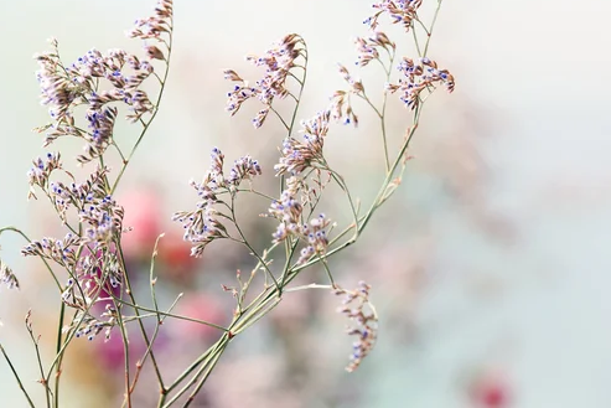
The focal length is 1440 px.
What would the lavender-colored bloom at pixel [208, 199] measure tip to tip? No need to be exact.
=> It measures roughly 4 centimetres.
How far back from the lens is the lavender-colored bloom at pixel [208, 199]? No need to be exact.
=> It's roughly 49 centimetres from the lens.
